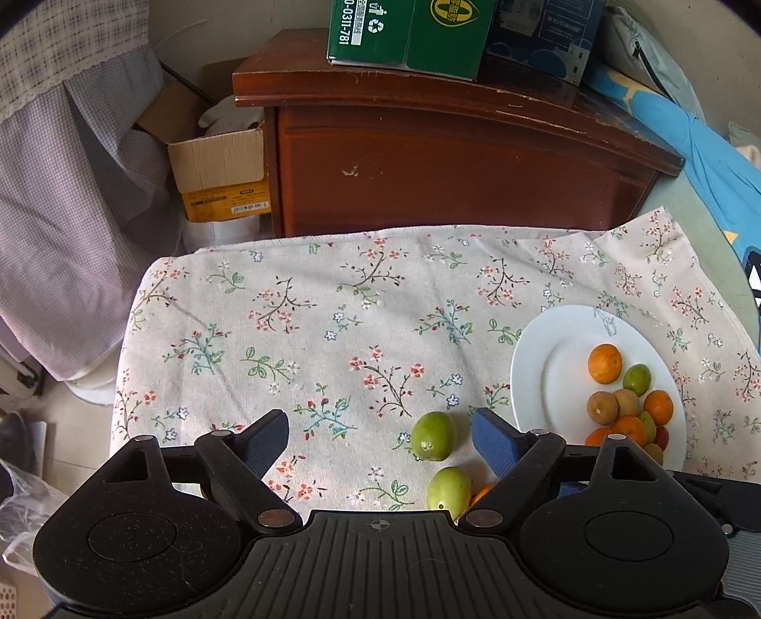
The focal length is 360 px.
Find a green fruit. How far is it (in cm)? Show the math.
Location: (432, 441)
Edge pixels: (411, 434), (455, 438)
Size in pixels = sqrt((455 - 411)^2 + (438 - 434)^2) = 44 px
Physical size: about 2.8 cm
Depth = focal length * physical size / size in pixels = 360 * 2.8 / 44 = 22.9 cm
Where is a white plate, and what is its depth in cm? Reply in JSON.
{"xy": [553, 385], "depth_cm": 26.4}
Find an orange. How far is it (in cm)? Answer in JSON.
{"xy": [603, 364], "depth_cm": 25.5}
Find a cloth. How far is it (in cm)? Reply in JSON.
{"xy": [355, 334], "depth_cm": 27.8}
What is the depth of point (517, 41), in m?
0.36
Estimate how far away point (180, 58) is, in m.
0.43
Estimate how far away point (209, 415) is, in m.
0.22
